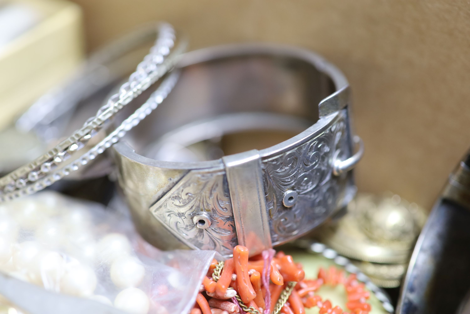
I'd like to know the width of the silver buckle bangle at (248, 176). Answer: ~6.3 cm
